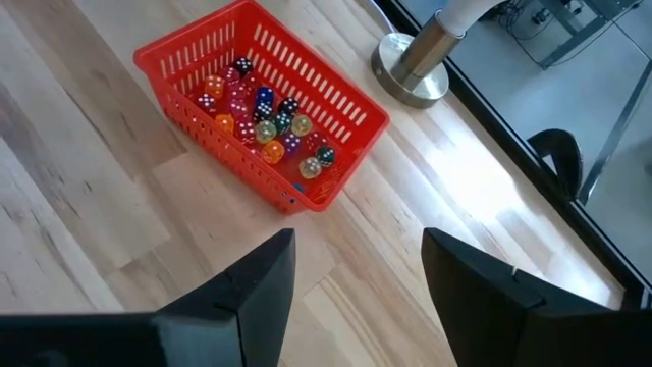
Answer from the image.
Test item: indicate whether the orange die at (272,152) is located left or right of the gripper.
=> Left.
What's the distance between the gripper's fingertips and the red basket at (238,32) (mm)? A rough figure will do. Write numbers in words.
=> Two hundred thirty-three millimetres.
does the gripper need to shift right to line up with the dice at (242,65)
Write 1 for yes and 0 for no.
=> 0
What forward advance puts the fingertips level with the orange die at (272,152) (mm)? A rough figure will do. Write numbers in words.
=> One hundred fifty-nine millimetres.
